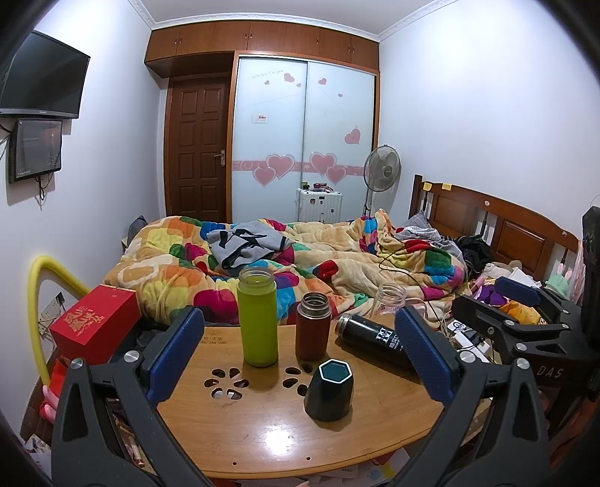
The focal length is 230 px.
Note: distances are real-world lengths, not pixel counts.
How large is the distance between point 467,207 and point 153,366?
162.7 centimetres

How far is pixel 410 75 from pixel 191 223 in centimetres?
219.3

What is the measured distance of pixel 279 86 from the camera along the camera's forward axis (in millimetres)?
1920

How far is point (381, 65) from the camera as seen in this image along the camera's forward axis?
6.329 ft

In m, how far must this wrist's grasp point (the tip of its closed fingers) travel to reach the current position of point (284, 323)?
0.57

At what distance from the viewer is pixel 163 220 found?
1.07m

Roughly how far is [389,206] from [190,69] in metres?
2.77

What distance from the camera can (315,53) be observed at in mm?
1798

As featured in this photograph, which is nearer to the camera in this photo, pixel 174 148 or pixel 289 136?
pixel 289 136

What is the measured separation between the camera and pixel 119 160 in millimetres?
1466

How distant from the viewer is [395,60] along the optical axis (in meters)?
1.67

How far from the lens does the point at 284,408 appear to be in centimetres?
29.2

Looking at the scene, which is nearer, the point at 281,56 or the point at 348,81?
the point at 281,56

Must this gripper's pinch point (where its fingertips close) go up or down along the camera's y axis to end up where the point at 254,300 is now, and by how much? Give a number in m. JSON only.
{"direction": "down", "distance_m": 0.051}

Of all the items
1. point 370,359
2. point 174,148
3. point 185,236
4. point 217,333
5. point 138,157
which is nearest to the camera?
point 370,359

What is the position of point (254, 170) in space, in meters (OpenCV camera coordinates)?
(-0.458, -0.710, 2.192)

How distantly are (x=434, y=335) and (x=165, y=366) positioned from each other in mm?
116

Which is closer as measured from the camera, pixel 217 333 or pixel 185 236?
pixel 217 333

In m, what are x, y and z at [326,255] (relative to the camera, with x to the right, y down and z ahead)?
(0.112, 0.057, 0.977)

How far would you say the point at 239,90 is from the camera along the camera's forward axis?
186.8 centimetres

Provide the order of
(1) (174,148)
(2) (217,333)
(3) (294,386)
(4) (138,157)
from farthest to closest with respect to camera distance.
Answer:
(1) (174,148) → (4) (138,157) → (2) (217,333) → (3) (294,386)

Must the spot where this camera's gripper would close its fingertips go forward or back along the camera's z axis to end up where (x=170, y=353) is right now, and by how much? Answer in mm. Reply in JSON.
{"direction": "back", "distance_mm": 53}

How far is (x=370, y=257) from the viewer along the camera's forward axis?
3.389 ft

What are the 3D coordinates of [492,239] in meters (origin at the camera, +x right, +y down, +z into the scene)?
(1.140, -0.012, 1.020)

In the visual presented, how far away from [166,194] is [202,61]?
1.70 m

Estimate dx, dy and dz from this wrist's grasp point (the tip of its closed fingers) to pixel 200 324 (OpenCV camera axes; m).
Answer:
(-0.053, 0.009, -0.022)

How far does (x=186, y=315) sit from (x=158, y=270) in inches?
26.71
